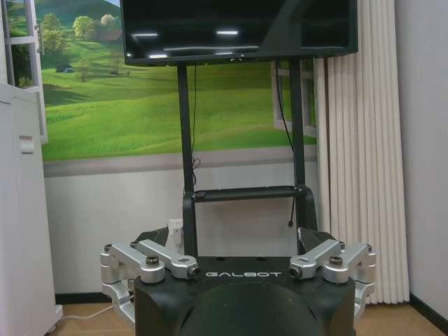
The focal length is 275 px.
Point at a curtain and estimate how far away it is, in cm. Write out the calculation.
Position in the image: (359, 140)
Opposite edges: (317, 154), (401, 150)
Span in pixels = sqrt((401 - 317)**2 + (154 - 150)**2) = 84 px
Actual span ~ 36.6 cm
Depth = focal length * actual span / span in pixels = 275 * 36.6 / 84 = 119.8 cm
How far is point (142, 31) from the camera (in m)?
1.088
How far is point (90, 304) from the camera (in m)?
1.423
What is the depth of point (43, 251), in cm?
113.5
